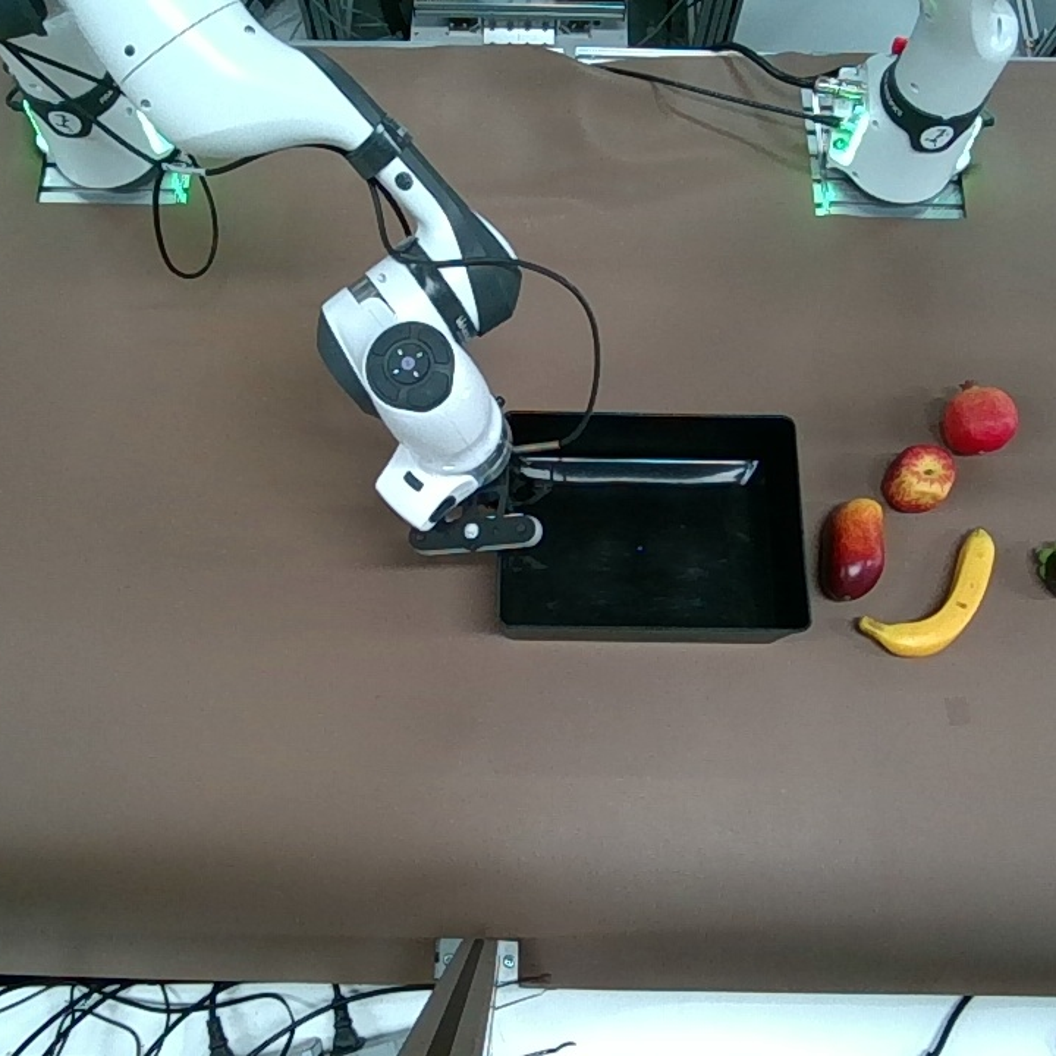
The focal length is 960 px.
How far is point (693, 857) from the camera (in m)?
1.00
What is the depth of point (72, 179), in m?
1.27
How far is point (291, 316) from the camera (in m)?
1.21
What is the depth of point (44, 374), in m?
1.18
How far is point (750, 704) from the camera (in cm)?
104.8
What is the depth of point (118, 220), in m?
1.25
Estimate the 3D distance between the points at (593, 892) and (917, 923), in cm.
33.2
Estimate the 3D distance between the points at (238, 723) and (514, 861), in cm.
33.1
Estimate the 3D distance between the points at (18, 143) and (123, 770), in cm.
84.8
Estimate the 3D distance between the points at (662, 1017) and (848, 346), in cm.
79.9
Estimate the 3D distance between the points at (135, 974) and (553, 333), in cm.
84.9
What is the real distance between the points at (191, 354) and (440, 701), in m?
0.53
